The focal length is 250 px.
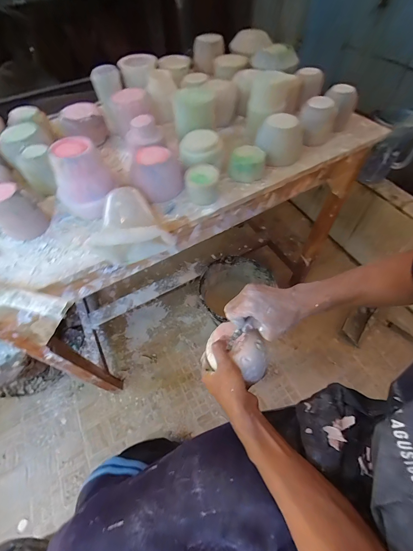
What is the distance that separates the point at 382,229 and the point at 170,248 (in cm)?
93.2

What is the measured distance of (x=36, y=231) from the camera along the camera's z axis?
0.48 m

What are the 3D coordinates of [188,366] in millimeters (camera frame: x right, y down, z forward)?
(-73, 380, 1048)

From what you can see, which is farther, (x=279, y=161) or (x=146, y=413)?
(x=146, y=413)

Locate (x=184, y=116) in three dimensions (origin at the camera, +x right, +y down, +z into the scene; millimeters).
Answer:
(-48, -345, 549)

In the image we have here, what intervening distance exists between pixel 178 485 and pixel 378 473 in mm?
234

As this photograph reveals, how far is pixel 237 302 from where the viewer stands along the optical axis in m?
0.39

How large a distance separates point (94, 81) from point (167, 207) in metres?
0.44

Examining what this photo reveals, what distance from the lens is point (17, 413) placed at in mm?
991

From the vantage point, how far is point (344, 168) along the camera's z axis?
25.76 inches

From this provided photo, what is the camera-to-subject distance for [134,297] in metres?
1.07

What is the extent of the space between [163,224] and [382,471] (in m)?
0.46

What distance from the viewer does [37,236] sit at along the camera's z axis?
48.5 cm

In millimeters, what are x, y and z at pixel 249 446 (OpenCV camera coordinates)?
(57, 225, 333)

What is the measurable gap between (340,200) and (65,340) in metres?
1.24

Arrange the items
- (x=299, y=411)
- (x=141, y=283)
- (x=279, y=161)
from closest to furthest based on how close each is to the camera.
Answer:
(x=299, y=411), (x=279, y=161), (x=141, y=283)

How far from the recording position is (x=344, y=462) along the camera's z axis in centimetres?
34.5

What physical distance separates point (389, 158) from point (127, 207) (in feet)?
3.56

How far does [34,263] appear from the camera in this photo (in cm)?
44.4

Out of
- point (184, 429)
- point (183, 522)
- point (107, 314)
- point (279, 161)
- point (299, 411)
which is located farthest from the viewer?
point (107, 314)

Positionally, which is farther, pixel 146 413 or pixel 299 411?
pixel 146 413

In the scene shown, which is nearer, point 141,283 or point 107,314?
point 107,314

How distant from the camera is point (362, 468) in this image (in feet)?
1.12
